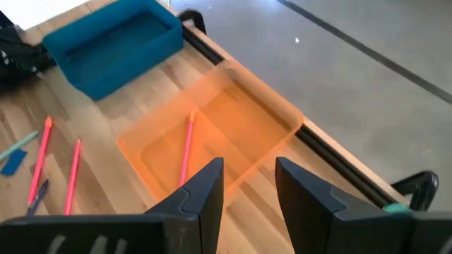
<question>Aligning with the pink pencil at (69,195). Lateral correction? Vertical correction?</question>
<answer>The offset is 28.6 cm left and 18.8 cm down.</answer>
<question>If I wanted my jaws lined up with the salmon-pink stick at (192,113), how far would I slide sideways?</question>
<answer>8.7 cm left, approximately.</answer>
<question>Along the approach axis only, how far from the fingertips to the pink pencil at (69,195)?</question>
<answer>22.4 cm ahead.</answer>
<question>How far in front of the tool tip does the salmon-pink stick at (192,113) sit along the tool axis, ignoring sideways offset?</question>
<answer>33.5 cm along the approach axis.</answer>
